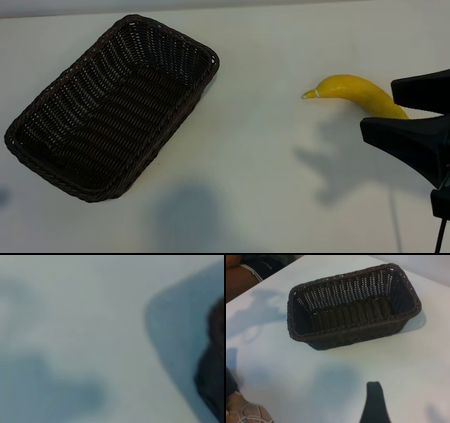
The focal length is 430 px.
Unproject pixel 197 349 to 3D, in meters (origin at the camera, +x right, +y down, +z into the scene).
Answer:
(0.090, 0.011, 0.460)

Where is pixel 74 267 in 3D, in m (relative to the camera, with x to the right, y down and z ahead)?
(-0.042, -0.080, 0.488)

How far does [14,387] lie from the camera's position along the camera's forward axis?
0.417 m

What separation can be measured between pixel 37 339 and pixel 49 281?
7.4cm

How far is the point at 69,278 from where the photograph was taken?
0.481m

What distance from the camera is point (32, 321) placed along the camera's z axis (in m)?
0.451

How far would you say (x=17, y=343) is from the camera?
0.437m

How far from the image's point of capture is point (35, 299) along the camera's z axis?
1.521 feet

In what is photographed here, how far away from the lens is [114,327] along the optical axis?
458mm

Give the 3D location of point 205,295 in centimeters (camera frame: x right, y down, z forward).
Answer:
(10.5, -4.9, 49.2)

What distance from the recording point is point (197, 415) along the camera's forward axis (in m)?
0.427

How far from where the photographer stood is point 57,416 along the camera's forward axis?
407mm

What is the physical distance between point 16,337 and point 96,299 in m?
0.097

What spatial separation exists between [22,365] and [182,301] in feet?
0.624

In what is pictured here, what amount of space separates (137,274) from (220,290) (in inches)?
3.76

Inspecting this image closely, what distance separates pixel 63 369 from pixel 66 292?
0.091 metres

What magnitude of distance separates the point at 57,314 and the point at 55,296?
2.3cm

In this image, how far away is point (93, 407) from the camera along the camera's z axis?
1.363ft
